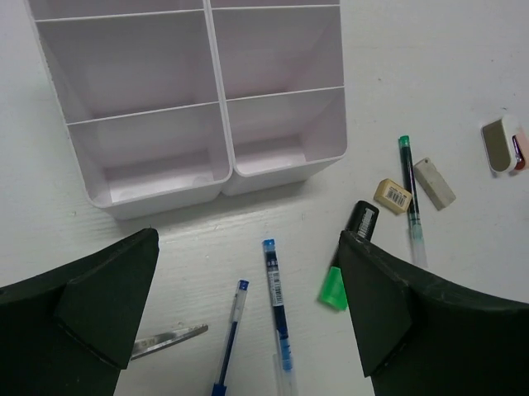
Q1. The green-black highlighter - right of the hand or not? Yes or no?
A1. yes

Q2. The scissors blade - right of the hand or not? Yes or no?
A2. no

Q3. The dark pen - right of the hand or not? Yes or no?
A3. yes

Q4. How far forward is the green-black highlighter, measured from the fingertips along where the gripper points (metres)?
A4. 0.040

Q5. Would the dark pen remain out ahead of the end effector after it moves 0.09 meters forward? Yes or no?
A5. yes

